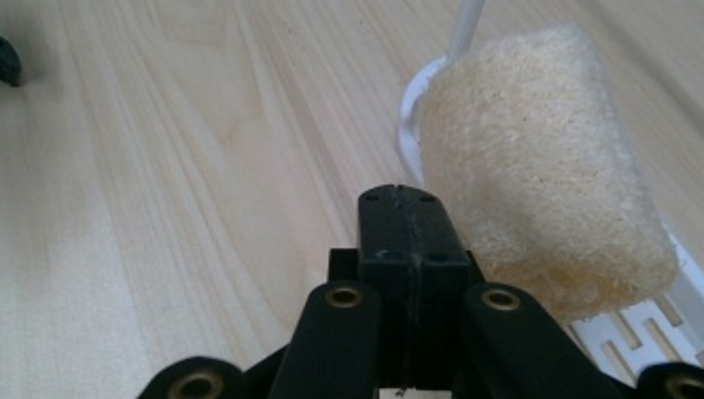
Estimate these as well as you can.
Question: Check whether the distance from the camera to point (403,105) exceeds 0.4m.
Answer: no

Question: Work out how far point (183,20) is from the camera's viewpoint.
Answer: 0.221m

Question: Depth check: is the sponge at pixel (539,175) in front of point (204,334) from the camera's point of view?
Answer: yes

